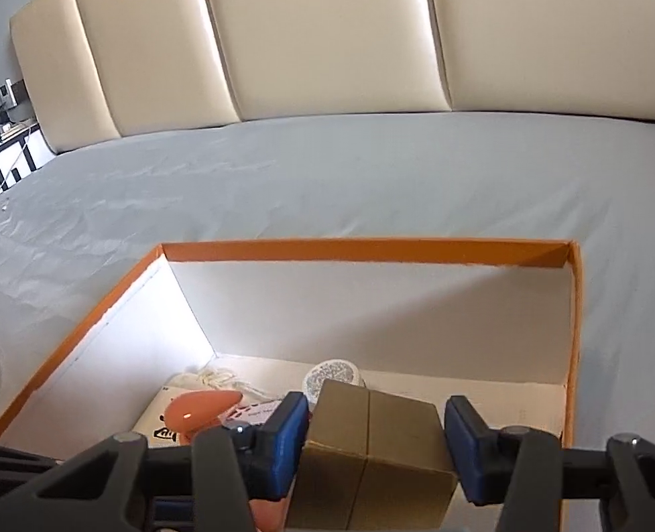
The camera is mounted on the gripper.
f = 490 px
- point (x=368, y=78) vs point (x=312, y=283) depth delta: 52.4 cm.
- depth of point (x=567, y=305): 26.2 cm.
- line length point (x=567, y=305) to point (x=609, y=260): 18.9 cm.
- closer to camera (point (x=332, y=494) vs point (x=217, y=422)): Point (x=332, y=494).
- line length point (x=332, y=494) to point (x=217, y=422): 14.3 cm.
